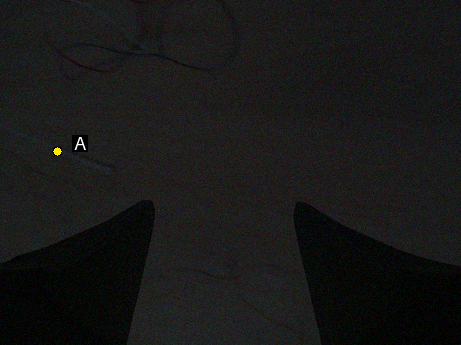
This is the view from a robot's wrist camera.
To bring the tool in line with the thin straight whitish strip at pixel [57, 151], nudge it left.
